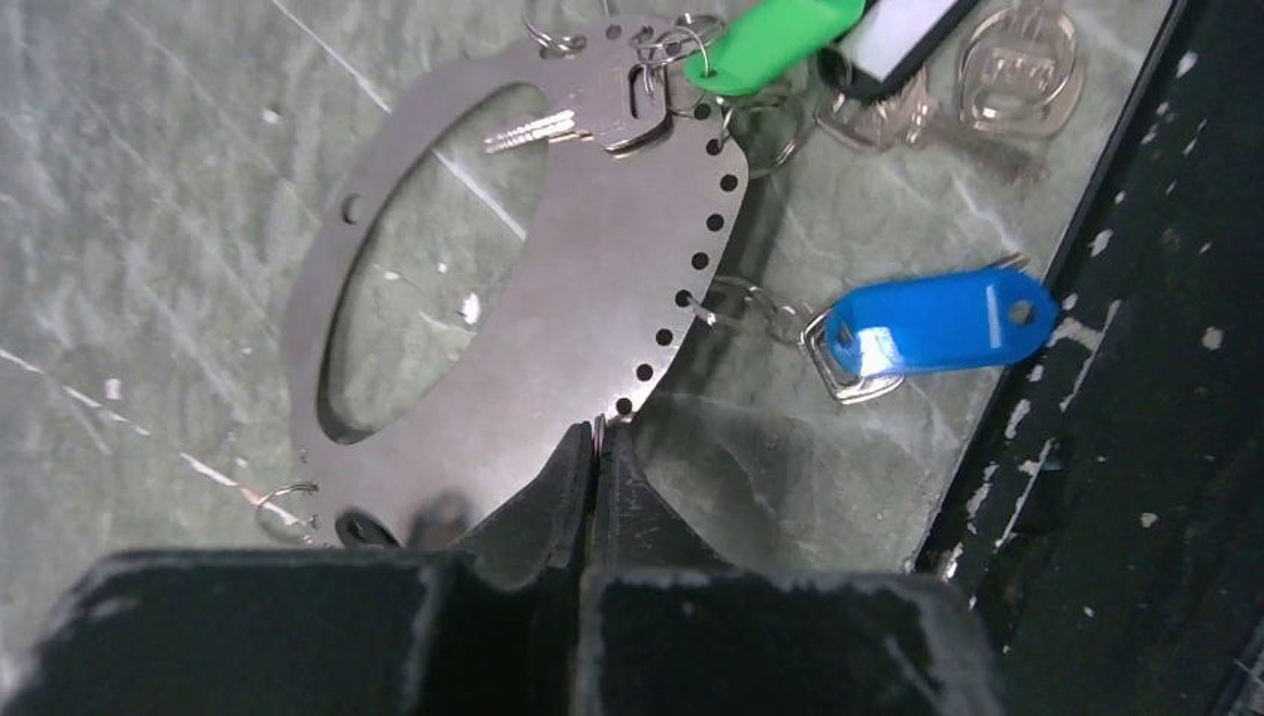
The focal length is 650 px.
1. To decrease the gap between the blue plastic key tag near [954, 321] and the silver key near [611, 118] by moving only the blue plastic key tag near [954, 321], do I sweep it right or left in the image?
[A] right [B] left
[B]
2. On a slide of this picture viewed from its printed side, which way from the silver key near [611, 118] is the blue plastic key tag near [954, 321], right or left?
[A] left [B] right
[B]
3. After turning the picture upside down, would the silver key near [611, 118] end up nearer the top edge than the blue plastic key tag near [954, 321]?
[A] no [B] yes
[A]
